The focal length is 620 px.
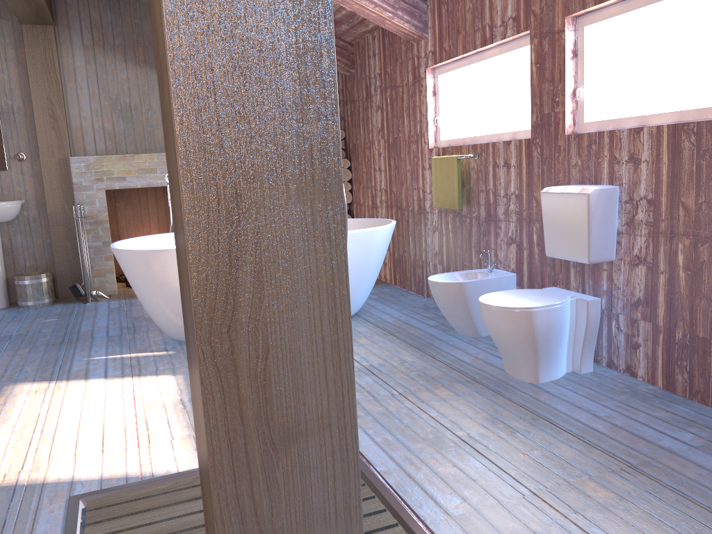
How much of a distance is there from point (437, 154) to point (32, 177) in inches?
147

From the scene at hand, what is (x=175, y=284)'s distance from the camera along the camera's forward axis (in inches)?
145

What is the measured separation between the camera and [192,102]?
0.90 m

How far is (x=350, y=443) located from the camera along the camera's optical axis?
1.07m

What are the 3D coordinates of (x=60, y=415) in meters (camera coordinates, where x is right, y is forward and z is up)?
(-1.38, 2.88, -0.69)

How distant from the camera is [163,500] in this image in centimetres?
205

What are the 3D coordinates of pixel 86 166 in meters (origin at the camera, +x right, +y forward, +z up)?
(-2.46, 5.63, 0.92)

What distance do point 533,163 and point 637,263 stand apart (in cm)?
91

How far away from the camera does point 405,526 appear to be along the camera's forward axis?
6.03ft

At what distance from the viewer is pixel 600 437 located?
2.34m

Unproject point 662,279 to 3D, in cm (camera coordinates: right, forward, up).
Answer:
(135, 271, -5)

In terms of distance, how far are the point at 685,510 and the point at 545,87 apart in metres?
2.24

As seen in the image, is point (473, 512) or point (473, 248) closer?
point (473, 512)

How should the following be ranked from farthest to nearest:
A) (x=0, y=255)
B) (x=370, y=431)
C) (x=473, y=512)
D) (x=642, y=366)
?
1. (x=0, y=255)
2. (x=642, y=366)
3. (x=370, y=431)
4. (x=473, y=512)

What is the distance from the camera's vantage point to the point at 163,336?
421 centimetres

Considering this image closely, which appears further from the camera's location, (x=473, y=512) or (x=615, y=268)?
(x=615, y=268)

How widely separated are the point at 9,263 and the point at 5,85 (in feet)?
5.27

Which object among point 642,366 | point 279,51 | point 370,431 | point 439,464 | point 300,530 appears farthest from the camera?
point 642,366

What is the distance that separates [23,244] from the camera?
18.7ft

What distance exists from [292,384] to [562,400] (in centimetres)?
201

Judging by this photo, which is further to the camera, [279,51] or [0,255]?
[0,255]

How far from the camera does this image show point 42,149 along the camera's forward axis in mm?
5583

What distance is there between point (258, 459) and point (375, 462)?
4.32 feet
